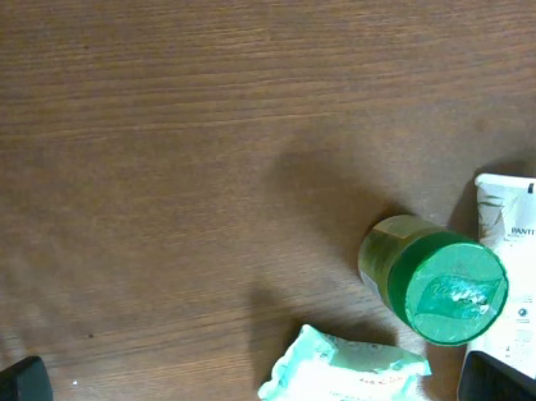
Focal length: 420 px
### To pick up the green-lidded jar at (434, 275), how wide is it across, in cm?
6.0

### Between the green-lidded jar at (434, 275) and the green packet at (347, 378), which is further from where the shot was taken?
green packet

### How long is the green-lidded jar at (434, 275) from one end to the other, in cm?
9.6

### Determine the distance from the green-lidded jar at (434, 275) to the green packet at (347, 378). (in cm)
10.8

